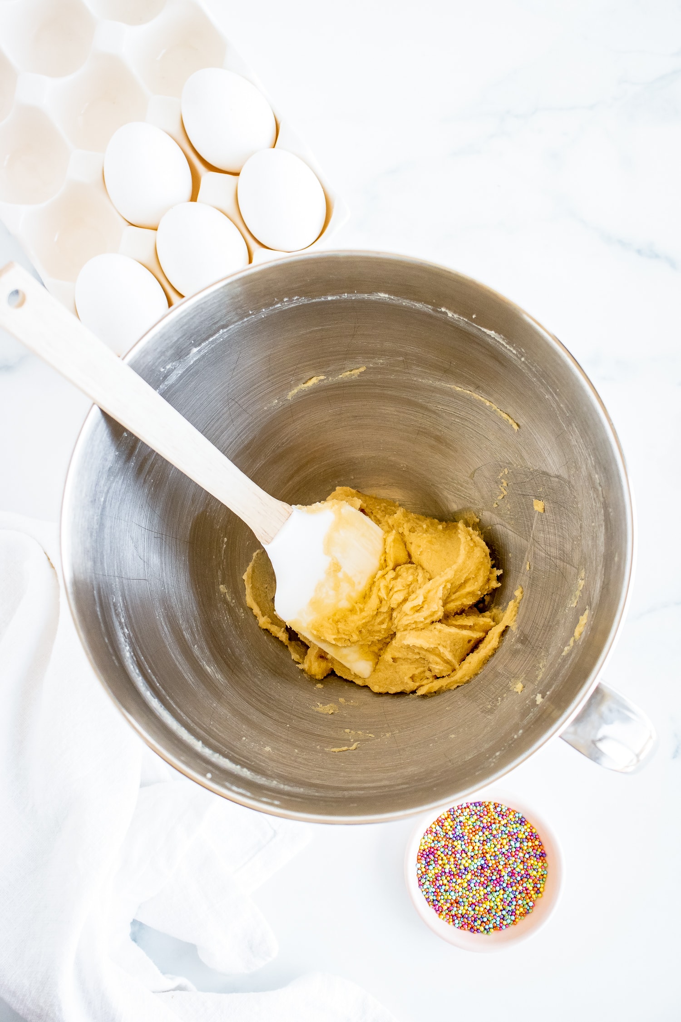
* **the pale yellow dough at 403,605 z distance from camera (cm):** 37.6
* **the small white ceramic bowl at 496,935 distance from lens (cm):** 44.3
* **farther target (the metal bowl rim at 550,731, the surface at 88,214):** surface at 88,214
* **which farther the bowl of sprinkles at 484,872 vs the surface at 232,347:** bowl of sprinkles at 484,872
